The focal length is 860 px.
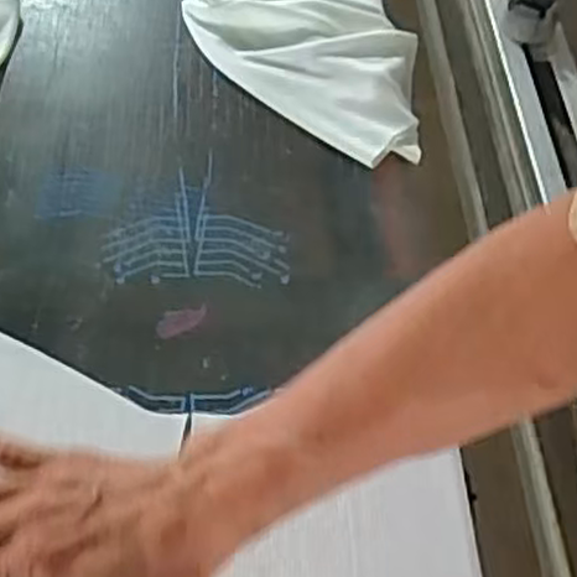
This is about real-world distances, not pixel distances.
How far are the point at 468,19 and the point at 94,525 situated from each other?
0.49 metres

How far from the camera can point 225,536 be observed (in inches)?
15.85

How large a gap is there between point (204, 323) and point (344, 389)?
16.2 cm

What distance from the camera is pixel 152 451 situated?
1.704 feet

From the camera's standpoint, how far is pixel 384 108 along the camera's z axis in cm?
64.3

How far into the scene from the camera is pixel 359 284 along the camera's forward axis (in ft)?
1.91

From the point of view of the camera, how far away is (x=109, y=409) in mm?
522

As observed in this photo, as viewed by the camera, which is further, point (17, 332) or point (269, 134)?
point (269, 134)

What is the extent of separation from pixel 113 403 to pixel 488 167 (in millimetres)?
307

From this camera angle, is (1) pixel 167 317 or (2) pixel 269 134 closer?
(1) pixel 167 317

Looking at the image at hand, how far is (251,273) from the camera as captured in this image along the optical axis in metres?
0.57

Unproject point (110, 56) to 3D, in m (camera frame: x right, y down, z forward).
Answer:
(-0.139, -0.182, 0.657)

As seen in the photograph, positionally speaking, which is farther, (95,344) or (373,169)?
(373,169)

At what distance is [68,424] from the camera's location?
0.52 meters

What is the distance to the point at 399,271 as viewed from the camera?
0.59m

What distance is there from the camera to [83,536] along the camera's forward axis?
0.39 metres

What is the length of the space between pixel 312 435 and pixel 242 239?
21.1cm

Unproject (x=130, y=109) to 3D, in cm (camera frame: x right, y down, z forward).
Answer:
(-11.7, -13.3, 62.9)

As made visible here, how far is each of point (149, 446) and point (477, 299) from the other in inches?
8.65

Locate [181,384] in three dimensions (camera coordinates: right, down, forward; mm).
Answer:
(-65, 56, 532)

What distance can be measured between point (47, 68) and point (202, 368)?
276mm
